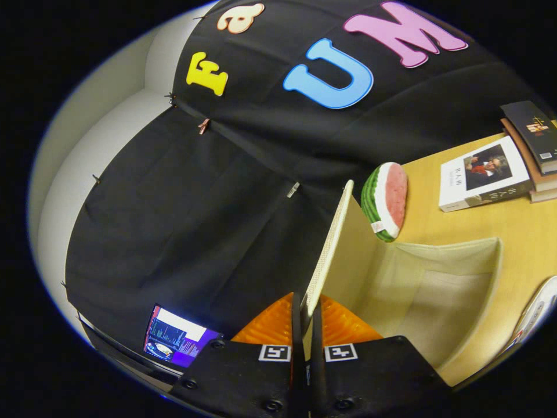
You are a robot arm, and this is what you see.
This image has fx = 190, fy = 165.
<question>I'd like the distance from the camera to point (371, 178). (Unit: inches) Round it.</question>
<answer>~24 inches</answer>
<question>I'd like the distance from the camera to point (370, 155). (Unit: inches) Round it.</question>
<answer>~30 inches</answer>
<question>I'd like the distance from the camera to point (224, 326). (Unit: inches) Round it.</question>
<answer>~34 inches</answer>
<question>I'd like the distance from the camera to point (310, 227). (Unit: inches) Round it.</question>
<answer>~46 inches</answer>
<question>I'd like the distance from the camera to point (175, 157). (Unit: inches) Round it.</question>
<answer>~43 inches</answer>
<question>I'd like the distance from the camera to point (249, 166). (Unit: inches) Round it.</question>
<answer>~47 inches</answer>
